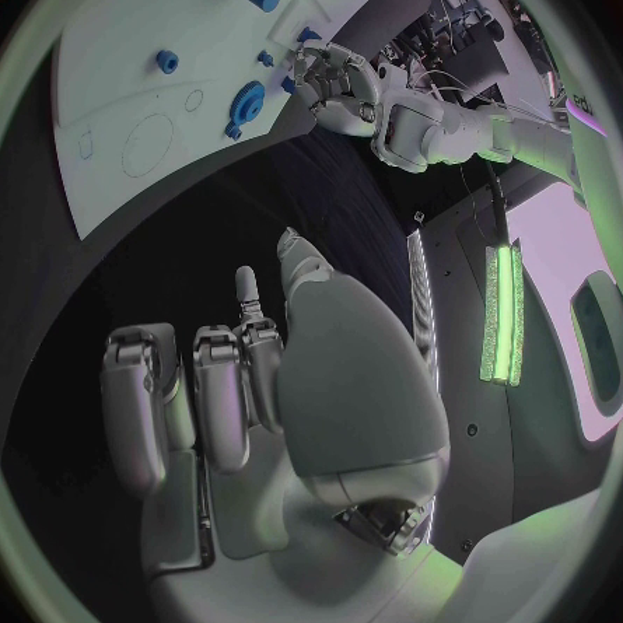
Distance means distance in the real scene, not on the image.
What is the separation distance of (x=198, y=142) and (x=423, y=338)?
1.89 m

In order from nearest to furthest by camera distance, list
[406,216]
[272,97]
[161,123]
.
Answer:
[161,123], [272,97], [406,216]

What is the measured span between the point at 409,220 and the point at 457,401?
2003mm

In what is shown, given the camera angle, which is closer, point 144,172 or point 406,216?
point 144,172

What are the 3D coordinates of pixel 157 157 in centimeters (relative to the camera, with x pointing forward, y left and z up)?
(13.7, 16.8, 13.7)

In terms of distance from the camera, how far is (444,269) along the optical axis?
182.8cm

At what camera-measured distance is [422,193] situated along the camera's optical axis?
2200 mm

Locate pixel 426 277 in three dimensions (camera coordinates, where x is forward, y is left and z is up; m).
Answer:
(1.962, -1.336, 0.306)

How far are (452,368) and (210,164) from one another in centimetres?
174.2

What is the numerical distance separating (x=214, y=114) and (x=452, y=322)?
6.317ft

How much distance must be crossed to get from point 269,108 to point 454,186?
3087 millimetres

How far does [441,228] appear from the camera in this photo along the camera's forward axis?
2168 mm

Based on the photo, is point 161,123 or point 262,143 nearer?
point 161,123

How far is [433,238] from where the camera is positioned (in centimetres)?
219.2

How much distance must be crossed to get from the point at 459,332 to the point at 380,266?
0.85 m

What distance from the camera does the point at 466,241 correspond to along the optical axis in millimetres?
1753

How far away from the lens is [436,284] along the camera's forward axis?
5.929 feet

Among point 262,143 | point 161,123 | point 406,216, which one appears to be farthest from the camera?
point 406,216

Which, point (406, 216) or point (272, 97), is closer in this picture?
point (272, 97)

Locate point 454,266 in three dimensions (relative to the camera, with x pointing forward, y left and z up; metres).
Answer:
(1.737, -1.583, 0.386)

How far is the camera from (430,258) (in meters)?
2.06

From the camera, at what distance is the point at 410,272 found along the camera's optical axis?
2.18 m

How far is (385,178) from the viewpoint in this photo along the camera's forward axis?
2.17 m
